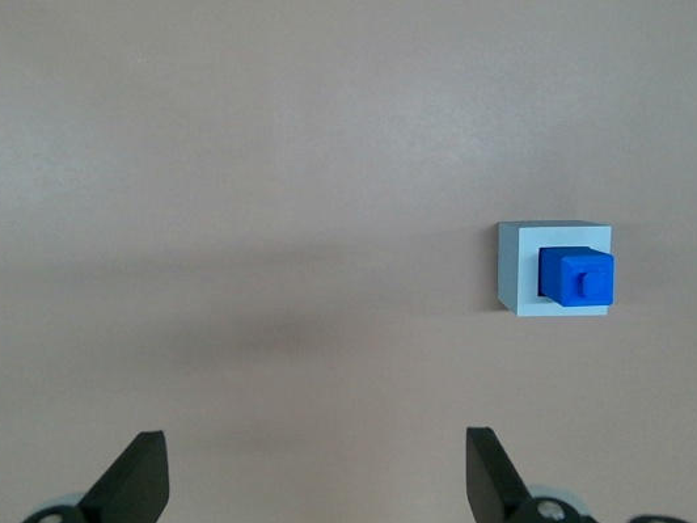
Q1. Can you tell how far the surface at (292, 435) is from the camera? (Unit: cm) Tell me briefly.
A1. Depth: 62.5 cm.

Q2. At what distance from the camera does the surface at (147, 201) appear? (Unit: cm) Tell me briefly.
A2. 58.5 cm from the camera.

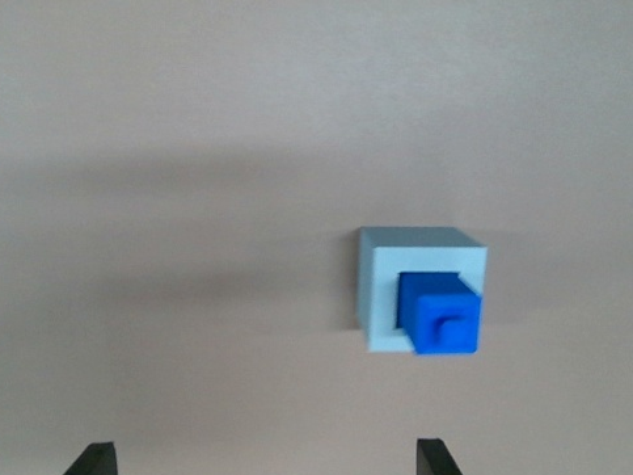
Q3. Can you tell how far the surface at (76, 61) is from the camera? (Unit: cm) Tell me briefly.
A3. Depth: 43.2 cm.

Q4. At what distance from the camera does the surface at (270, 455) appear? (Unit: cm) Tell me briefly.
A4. 53.2 cm from the camera.

